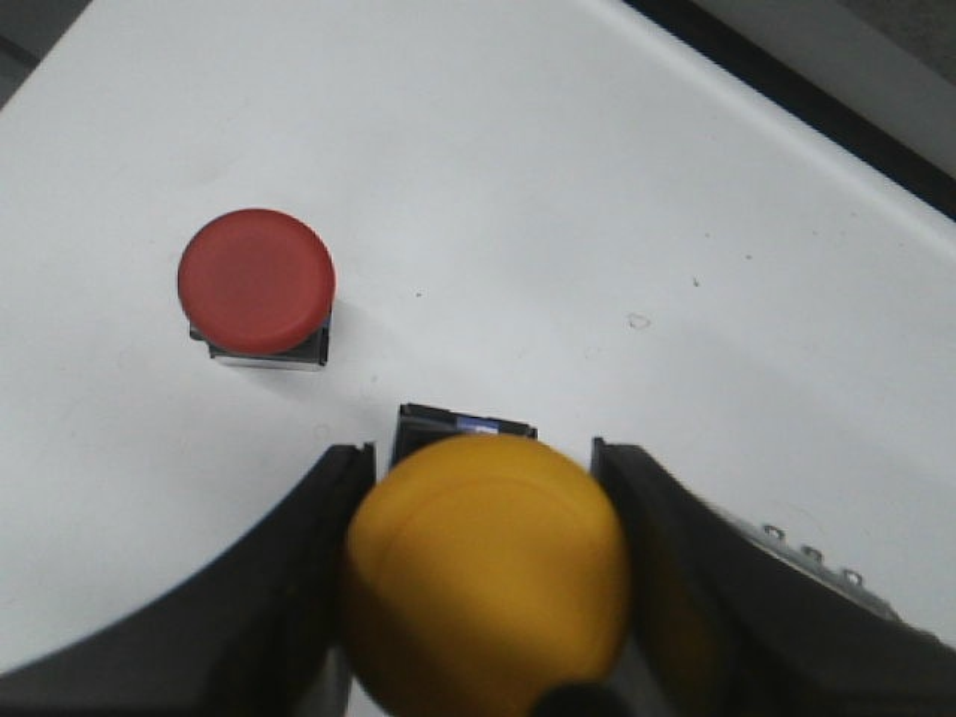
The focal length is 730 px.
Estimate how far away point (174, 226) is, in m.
0.255
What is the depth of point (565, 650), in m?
0.091
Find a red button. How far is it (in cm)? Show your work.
Pixel: (257, 272)
Opposite edges: (178, 282), (333, 282)
Apparent span = 333 − 178 = 155 px
Actual span ≈ 3.7 cm
Depth = focal length × actual span ÷ apparent span = 730 × 3.7 ÷ 155 = 17.4 cm
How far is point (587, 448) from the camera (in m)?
0.272
